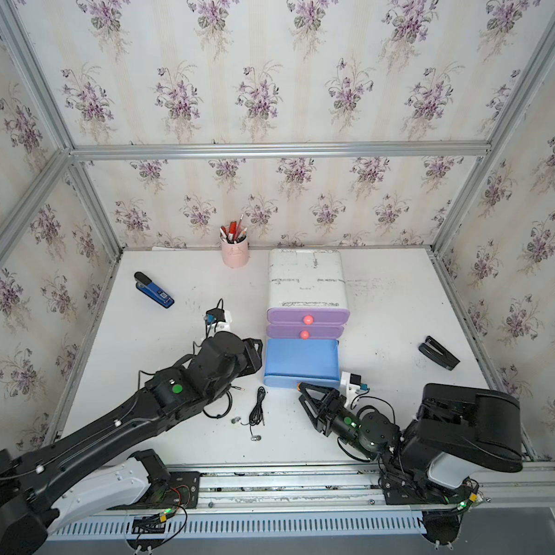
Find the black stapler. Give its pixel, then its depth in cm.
(431, 348), 95.3 cm
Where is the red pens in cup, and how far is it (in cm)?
(232, 235), 113.6 cm
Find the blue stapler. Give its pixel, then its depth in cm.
(144, 284), 107.2 cm
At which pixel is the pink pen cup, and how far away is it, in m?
(236, 255), 1.136 m
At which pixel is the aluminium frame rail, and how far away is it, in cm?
(231, 151), 96.9 cm
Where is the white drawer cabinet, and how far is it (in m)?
(298, 277), 0.850 m
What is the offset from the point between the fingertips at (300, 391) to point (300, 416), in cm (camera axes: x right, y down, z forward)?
0.4, 8.2, 5.6
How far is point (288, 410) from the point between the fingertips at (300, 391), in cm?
10.4
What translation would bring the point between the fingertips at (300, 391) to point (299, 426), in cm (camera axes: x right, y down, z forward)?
0.2, 10.1, 4.5
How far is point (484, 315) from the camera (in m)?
1.045
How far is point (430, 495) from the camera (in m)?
0.649
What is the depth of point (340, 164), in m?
1.035
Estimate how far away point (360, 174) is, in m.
1.068
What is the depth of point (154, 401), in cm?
51.2
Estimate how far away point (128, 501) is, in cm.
60.8
